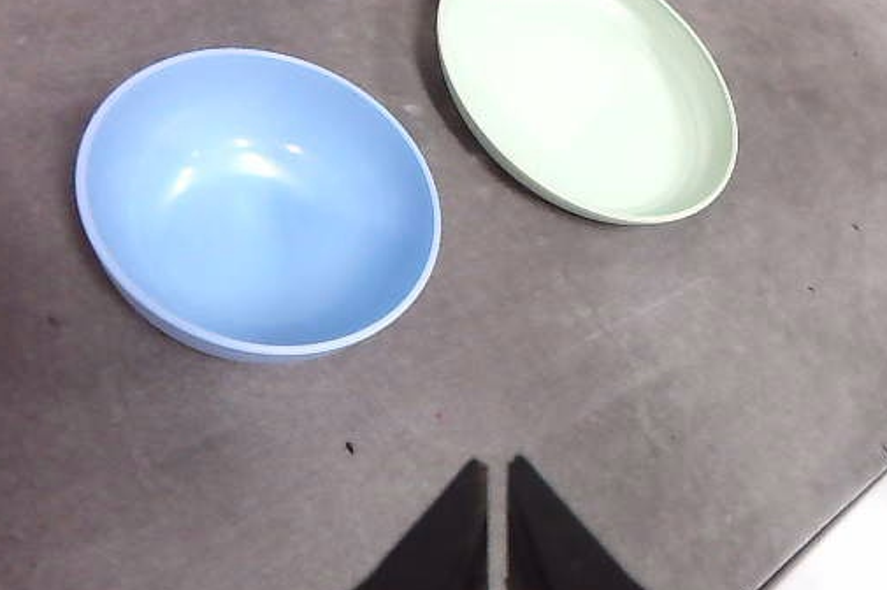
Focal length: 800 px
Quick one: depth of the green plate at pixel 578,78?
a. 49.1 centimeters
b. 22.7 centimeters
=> a
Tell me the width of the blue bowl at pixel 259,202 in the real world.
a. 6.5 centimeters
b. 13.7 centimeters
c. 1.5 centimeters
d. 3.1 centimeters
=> b
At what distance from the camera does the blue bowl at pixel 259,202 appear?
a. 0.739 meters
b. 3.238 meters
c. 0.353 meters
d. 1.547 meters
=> c
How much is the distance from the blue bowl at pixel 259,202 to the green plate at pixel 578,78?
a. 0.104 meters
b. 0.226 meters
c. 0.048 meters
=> b
